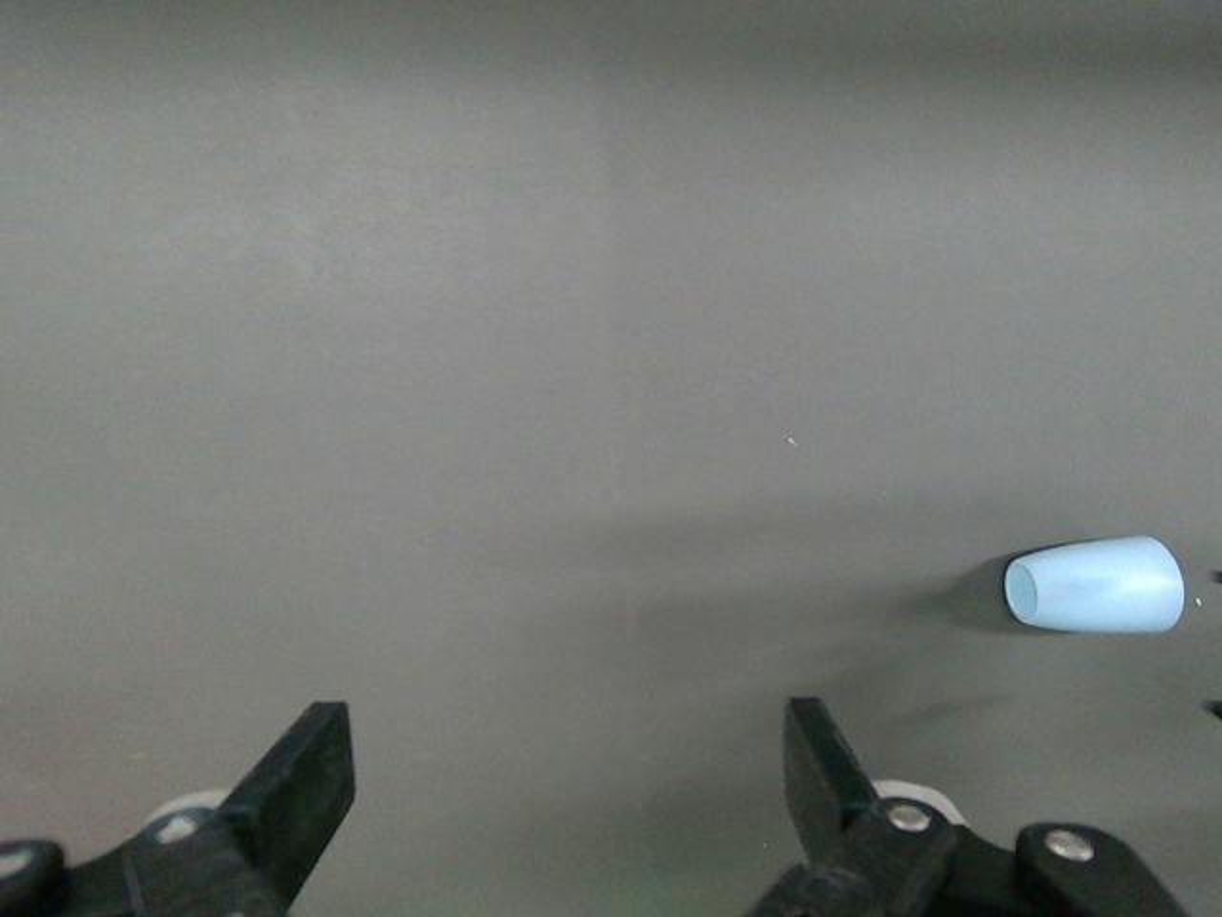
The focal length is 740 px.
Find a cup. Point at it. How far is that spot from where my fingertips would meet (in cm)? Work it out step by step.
Where the fingertips would meet: at (570, 746), depth ≈ 16.4 cm
Cup: at (1098, 585), depth ≈ 56.7 cm
Forward = object depth - fingertip depth = 56.7 - 16.4 = 40.3 cm
Right of the fingertips ≈ 38.3 cm
Down from the fingertips ≈ 3.0 cm
Distance = √(forward² + right² + down²) = √(40.3² + 38.3² + 3.0²) = 55.7 cm
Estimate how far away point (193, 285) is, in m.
0.503
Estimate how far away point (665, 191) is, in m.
0.537
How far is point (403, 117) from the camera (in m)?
0.505
